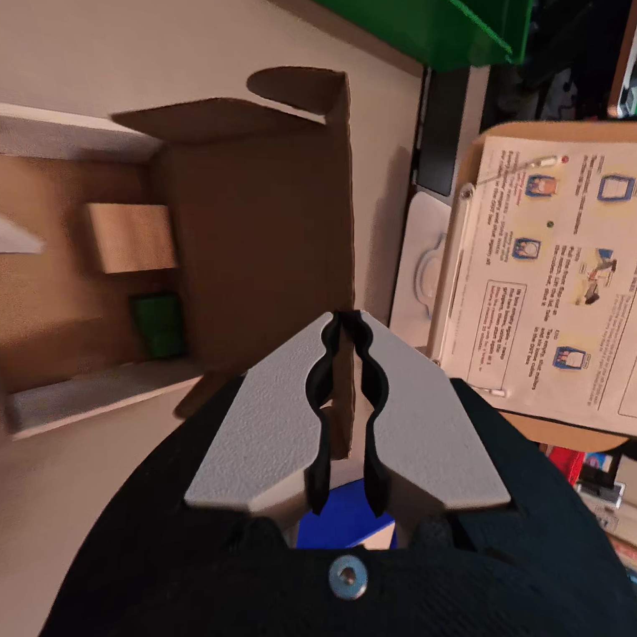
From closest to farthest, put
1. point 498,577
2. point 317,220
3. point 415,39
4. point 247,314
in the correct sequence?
point 498,577
point 317,220
point 247,314
point 415,39

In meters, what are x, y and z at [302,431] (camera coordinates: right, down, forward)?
(-0.003, 0.027, 0.077)

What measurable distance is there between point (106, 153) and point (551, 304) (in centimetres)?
40.7

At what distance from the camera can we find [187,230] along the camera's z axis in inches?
8.66

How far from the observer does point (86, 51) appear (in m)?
0.23

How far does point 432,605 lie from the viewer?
0.139 feet

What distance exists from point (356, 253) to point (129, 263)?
25.5 cm

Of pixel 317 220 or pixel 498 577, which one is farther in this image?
pixel 317 220

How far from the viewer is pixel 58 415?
0.646ft

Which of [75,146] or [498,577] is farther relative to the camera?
[75,146]

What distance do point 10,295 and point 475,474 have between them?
26.9cm

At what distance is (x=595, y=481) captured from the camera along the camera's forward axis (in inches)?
79.91

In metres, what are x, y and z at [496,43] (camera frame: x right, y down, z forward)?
(0.182, -0.275, 0.346)

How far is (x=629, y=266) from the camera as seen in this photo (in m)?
0.32

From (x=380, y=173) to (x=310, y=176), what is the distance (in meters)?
0.29

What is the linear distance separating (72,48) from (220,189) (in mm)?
127

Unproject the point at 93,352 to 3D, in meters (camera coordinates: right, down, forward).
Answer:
(-0.156, 0.026, 0.251)

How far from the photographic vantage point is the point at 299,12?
31.2cm

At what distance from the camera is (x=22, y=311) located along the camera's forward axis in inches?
8.83

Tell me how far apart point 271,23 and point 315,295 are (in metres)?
0.26

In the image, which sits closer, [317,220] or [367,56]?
[317,220]

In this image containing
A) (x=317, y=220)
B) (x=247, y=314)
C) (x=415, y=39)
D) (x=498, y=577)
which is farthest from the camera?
(x=415, y=39)

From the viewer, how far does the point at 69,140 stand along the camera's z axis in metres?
0.20
